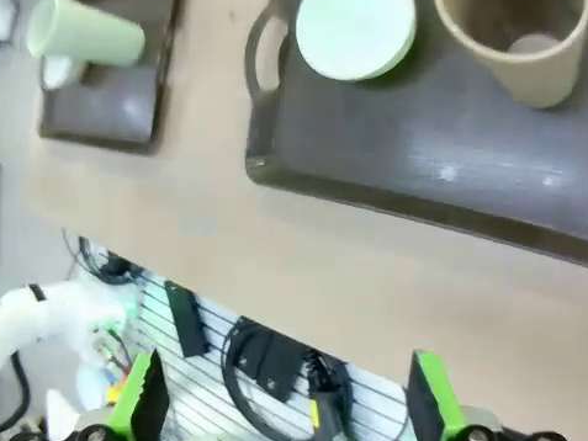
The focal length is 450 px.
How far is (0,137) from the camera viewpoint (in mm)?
3144

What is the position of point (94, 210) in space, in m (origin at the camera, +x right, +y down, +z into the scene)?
(-0.334, -0.021, 0.700)

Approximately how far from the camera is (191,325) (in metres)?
0.764

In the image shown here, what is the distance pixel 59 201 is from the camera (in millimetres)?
777

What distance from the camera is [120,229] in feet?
2.152

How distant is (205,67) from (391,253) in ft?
1.093

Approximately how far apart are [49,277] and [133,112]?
97.24 inches

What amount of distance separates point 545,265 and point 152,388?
0.328m

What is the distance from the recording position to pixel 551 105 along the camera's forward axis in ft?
1.037

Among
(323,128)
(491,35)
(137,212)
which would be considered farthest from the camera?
(137,212)

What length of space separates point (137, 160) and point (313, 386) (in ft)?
1.350

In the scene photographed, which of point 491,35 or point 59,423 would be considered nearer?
point 491,35

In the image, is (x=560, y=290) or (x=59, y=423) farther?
(x=59, y=423)

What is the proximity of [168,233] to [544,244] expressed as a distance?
45.8cm

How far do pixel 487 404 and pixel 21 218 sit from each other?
3.340 metres

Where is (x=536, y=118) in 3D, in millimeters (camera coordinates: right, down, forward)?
(200, -86, 325)

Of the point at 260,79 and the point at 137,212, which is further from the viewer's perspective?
the point at 137,212

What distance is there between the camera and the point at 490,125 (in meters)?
0.349

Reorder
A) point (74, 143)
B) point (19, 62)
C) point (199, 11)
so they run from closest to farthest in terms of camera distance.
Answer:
point (199, 11) → point (74, 143) → point (19, 62)

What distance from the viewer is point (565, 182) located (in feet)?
1.028

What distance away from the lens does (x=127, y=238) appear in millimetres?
646

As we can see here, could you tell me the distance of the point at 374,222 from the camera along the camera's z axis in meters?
0.420

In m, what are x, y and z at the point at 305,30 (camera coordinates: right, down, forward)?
(0.011, -0.176, 0.389)
